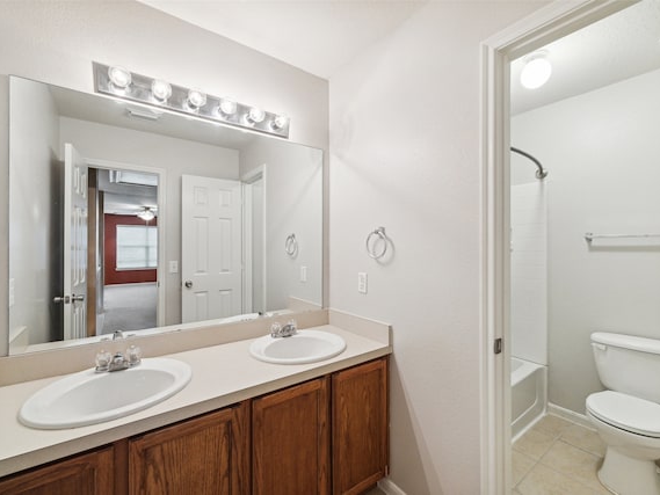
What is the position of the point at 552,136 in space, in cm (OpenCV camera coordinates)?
(178, -89, 231)

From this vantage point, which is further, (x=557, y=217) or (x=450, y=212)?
(x=557, y=217)

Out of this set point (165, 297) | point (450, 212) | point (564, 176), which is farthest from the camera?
point (564, 176)

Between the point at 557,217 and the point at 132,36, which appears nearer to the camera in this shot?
the point at 132,36

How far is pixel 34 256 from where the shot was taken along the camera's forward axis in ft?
3.93

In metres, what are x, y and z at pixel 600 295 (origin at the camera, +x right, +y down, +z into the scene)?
(1.95, 0.34, 2.09)

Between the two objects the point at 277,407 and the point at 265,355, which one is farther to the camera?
the point at 265,355

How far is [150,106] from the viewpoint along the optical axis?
1.41m

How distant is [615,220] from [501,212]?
1.59 m

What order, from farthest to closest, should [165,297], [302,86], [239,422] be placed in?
[302,86]
[165,297]
[239,422]

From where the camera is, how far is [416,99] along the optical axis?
4.67 feet

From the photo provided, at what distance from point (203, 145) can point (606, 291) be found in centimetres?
285

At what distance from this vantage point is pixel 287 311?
1889 mm

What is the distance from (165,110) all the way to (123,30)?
366 millimetres

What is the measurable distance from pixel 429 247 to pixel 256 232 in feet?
3.39

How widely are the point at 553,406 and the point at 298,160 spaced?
9.00 feet

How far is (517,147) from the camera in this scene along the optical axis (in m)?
2.53

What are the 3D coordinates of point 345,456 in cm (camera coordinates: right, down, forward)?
(7, 100, 139)

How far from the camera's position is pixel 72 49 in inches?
49.1

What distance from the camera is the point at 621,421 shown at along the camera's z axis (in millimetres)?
1556

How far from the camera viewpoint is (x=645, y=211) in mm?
1915

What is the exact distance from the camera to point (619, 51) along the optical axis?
1.68 metres

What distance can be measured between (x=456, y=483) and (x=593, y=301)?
1743mm
